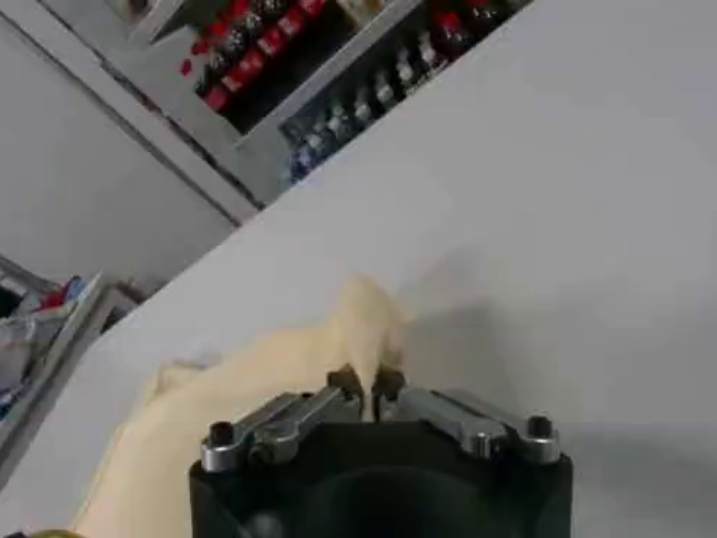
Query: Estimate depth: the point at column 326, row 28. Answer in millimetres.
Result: 1155
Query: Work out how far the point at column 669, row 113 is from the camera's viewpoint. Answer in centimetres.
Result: 22.9
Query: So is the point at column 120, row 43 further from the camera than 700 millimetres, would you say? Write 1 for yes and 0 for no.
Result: 1
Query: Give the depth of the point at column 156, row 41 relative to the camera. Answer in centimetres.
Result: 137.1
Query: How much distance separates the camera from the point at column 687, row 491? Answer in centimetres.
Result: 13.5
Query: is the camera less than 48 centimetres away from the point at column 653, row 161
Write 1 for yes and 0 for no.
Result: 1
